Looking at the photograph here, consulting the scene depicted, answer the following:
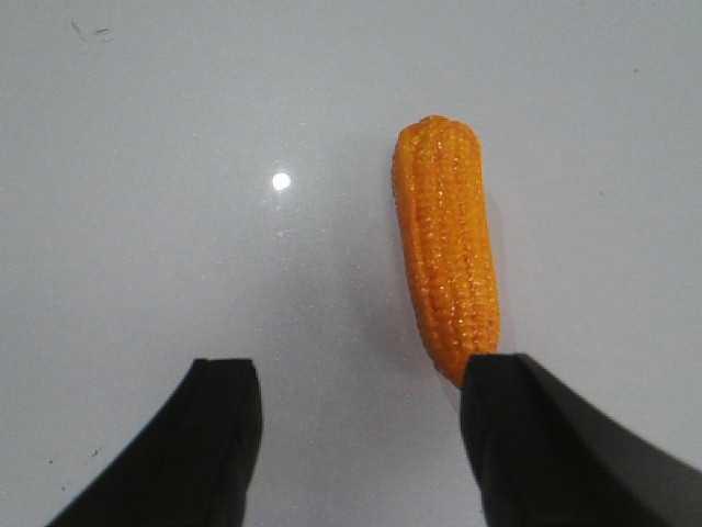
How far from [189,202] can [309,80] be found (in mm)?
108

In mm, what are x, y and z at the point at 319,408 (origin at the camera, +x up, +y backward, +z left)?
(-78, -267, 14)

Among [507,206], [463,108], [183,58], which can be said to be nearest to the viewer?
[507,206]

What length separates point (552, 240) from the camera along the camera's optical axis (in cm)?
28.5

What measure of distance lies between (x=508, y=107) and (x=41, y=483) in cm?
32.0

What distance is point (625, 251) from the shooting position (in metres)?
0.28

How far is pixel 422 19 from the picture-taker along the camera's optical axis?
1.157 ft

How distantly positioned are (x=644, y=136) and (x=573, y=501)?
0.28 metres

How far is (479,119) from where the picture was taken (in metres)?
0.32

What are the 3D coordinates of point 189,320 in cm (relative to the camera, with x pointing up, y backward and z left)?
(-3.7, -29.1, 8.5)

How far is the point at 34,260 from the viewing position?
316mm

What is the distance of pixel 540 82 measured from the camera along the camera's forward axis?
1.061 feet

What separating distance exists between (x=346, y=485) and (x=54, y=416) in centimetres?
15.4

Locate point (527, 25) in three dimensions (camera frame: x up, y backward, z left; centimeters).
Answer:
(14.1, -34.1, -11.2)

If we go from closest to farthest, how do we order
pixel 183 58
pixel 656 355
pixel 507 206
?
pixel 656 355, pixel 507 206, pixel 183 58

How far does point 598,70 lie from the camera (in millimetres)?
322

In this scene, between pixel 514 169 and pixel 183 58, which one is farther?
pixel 183 58

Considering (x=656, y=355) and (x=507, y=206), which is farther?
(x=507, y=206)

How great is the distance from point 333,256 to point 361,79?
12.0cm

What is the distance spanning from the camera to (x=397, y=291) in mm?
285

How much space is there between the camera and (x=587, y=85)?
319 mm

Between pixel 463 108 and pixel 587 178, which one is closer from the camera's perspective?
pixel 587 178

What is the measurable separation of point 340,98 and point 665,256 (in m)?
0.20
